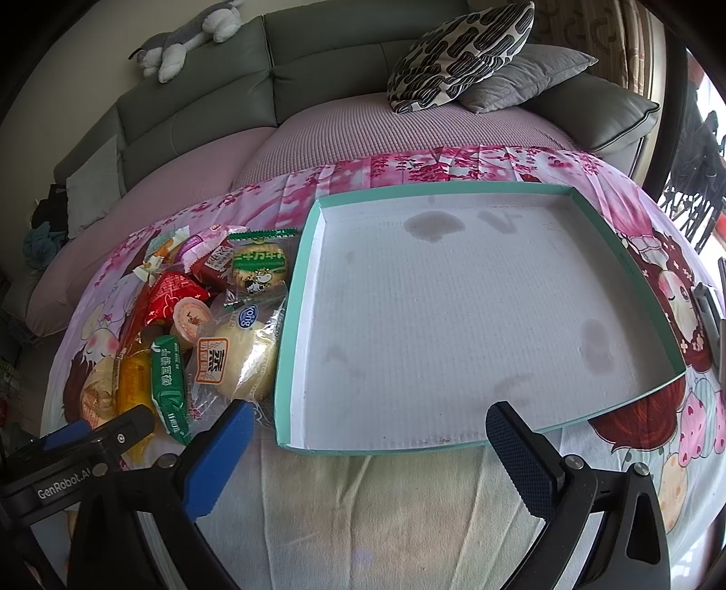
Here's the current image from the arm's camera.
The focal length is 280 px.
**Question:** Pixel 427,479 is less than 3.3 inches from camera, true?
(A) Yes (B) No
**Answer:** B

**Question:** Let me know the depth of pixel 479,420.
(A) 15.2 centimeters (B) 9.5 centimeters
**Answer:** A

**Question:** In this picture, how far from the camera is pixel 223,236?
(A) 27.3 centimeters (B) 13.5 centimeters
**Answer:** A

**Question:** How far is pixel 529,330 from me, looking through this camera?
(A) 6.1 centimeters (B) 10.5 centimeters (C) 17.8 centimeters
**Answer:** C

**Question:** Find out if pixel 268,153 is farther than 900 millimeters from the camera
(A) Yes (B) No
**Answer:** B

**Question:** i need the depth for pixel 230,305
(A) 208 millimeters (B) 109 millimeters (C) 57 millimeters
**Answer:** A

